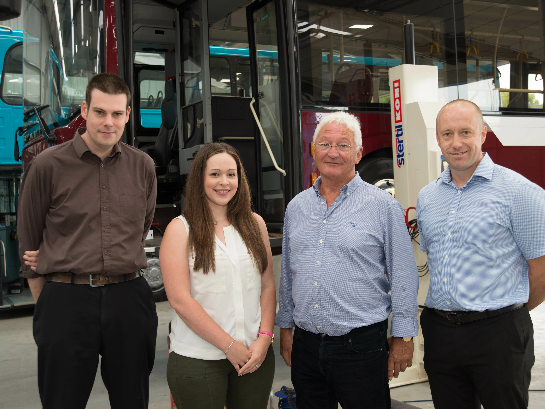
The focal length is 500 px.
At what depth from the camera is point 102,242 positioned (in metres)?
2.14

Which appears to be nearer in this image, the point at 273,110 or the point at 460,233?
the point at 460,233

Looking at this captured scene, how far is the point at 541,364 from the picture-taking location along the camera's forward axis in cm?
414

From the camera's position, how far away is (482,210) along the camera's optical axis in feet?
6.27

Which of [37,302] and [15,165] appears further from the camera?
[15,165]

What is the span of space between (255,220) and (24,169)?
3.40m

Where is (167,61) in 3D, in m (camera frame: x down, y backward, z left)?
(-1.65, -5.82, 1.20)

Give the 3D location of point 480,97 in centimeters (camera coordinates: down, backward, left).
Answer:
(-98, -462, -190)

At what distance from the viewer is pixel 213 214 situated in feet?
6.61

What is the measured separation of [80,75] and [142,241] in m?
2.22

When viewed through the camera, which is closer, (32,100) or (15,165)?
(32,100)

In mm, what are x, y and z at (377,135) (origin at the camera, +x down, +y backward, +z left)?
(-618, -4532, -941)

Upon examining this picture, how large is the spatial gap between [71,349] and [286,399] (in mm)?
1216

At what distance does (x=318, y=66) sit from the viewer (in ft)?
13.4

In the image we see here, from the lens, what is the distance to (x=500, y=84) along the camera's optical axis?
475 centimetres

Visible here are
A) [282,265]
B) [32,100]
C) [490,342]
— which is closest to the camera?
[490,342]

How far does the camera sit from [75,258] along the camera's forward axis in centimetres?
210

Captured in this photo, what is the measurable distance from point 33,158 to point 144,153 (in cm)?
150

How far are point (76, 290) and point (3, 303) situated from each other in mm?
5123

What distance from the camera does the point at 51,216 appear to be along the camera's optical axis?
7.03 feet

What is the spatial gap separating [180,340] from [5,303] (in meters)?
5.53

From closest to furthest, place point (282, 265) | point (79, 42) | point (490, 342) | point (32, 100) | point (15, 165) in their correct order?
point (490, 342) → point (282, 265) → point (79, 42) → point (32, 100) → point (15, 165)

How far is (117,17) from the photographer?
375 cm
